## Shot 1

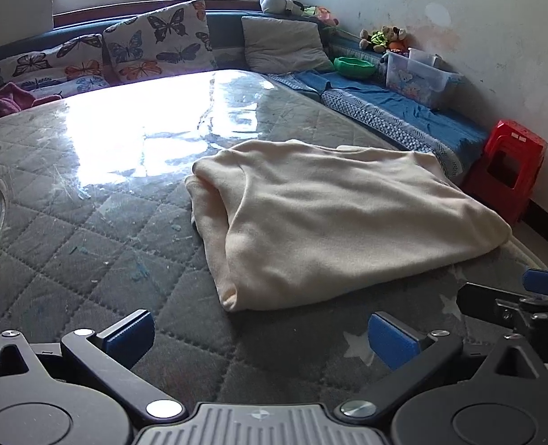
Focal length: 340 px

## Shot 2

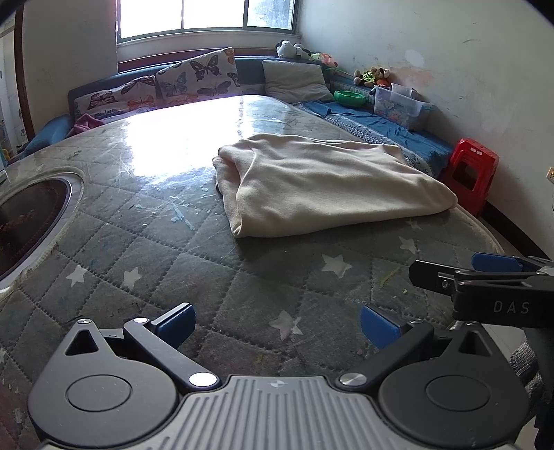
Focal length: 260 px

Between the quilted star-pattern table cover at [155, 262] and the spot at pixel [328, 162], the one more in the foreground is the quilted star-pattern table cover at [155, 262].
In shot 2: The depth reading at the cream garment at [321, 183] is 10 inches.
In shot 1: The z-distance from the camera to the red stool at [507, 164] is 56 inches.
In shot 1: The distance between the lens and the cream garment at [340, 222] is 10 inches.
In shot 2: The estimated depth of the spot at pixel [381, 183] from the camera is 11 inches.
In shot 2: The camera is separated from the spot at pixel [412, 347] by 3 inches.
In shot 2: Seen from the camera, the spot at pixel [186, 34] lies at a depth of 70 inches.
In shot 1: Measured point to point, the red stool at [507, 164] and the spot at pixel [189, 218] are 70 inches apart.
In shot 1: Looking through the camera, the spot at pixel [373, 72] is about 77 inches away.
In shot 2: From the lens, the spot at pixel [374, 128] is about 59 inches away.
